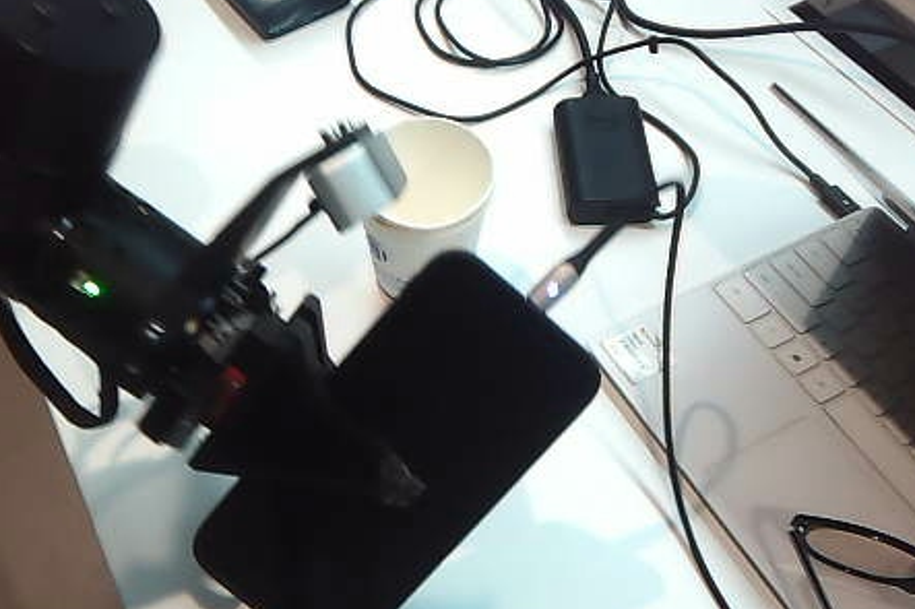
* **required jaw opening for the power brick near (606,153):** 0.05 meters
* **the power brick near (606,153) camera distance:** 0.57 meters
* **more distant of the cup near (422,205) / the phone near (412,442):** the cup
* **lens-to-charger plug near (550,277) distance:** 0.51 meters
